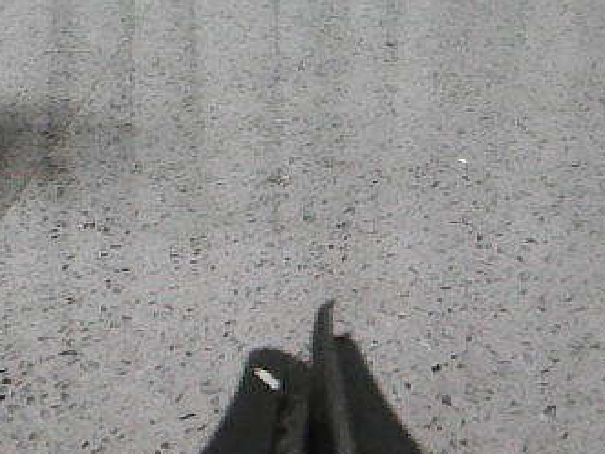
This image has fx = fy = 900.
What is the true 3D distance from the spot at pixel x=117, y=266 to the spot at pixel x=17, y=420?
Roughly 62 mm
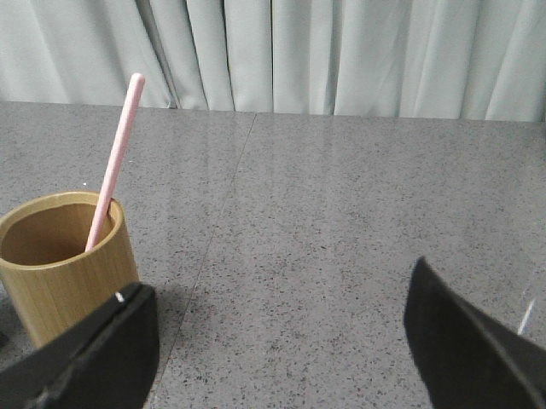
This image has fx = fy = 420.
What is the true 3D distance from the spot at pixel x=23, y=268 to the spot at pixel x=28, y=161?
Roughly 429 mm
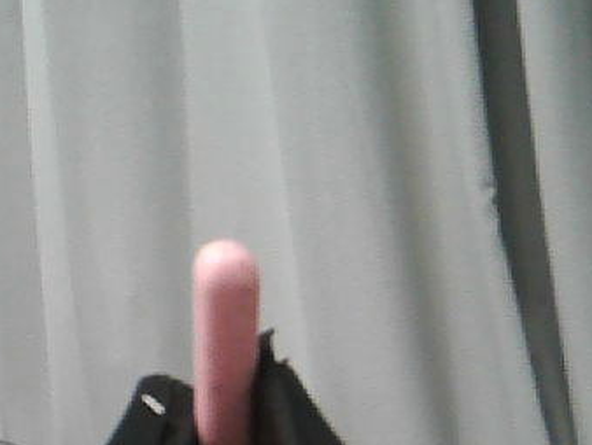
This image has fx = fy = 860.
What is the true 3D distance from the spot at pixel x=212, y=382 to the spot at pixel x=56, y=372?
Roughly 823 mm
